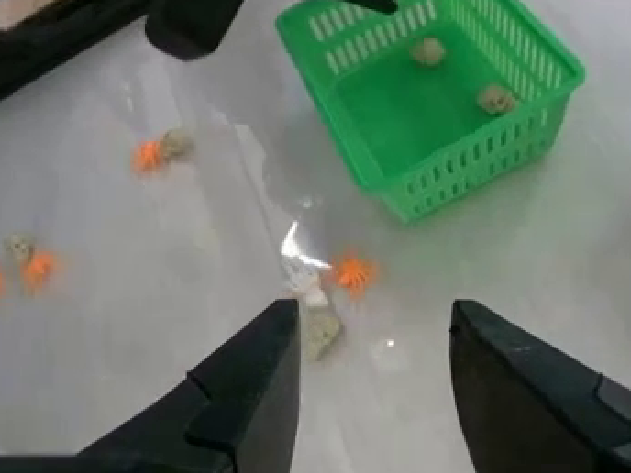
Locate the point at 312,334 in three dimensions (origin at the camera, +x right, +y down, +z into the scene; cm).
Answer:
(-0.1, 5.0, 30.2)

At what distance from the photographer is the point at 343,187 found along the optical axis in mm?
349

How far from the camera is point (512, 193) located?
1.006ft

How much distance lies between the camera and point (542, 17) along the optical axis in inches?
14.16

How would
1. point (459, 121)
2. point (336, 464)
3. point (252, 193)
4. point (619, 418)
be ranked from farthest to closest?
point (252, 193) > point (459, 121) > point (336, 464) > point (619, 418)

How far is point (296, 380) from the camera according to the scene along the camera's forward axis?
9.4cm

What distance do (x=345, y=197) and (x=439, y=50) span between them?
0.355 ft

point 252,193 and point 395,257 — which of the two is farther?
point 252,193

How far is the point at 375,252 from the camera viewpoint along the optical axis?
0.319 meters

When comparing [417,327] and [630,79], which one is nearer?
[417,327]

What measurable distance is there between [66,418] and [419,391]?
20.1 centimetres

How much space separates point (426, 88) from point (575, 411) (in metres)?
0.315

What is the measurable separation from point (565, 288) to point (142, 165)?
292 millimetres

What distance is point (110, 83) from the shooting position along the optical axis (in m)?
0.493

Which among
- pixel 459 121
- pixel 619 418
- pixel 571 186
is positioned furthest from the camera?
pixel 459 121

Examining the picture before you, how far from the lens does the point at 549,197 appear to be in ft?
0.978

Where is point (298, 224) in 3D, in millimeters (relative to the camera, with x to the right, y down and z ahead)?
(-10, -7, 348)

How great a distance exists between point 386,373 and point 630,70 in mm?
210

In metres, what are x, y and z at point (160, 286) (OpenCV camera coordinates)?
(-0.093, 0.030, 0.362)

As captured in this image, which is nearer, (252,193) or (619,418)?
(619,418)

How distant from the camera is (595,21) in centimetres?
34.3

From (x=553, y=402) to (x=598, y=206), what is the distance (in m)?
0.246

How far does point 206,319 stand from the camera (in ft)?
1.107
